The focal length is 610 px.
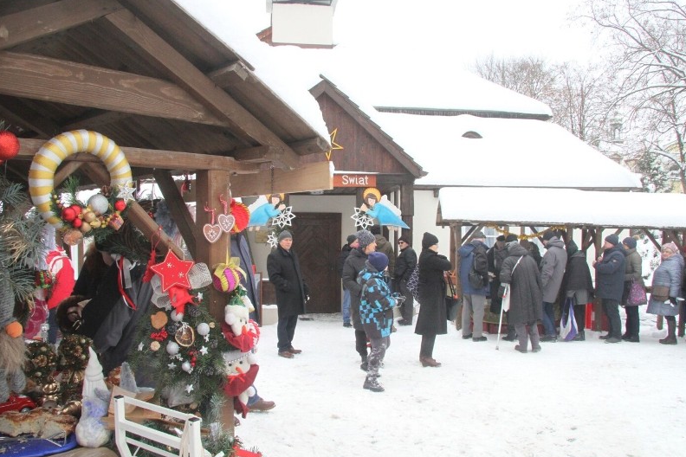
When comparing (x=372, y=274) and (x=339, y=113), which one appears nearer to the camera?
(x=372, y=274)

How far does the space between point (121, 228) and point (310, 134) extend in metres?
1.46

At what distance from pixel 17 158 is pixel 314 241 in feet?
35.9

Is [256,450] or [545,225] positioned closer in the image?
[256,450]

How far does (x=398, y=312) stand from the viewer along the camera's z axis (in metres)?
13.1

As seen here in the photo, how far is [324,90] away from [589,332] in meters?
7.05

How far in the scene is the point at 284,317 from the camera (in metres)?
8.93

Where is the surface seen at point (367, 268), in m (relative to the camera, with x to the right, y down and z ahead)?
(0.30, 0.48, 7.33)

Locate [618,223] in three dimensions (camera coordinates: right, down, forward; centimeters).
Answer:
(513, -9, 1141)

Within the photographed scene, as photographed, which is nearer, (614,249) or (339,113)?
(614,249)

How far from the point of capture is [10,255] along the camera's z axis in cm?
309

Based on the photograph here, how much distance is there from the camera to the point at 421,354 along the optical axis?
872cm

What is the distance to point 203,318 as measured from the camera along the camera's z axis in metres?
4.05

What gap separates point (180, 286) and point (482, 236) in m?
8.29

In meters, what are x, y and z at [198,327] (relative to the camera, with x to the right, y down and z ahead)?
(-0.94, 0.65, 3.99)

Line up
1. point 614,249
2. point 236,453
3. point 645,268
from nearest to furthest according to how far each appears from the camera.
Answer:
1. point 236,453
2. point 614,249
3. point 645,268

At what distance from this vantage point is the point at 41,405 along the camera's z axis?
161 inches

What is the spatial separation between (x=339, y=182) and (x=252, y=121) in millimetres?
8405

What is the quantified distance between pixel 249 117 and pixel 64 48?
4.09 feet

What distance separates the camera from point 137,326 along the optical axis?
437cm

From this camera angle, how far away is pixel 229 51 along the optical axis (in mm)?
3720

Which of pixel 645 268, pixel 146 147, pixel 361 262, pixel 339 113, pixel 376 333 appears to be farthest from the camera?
pixel 645 268

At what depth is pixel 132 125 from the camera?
184 inches
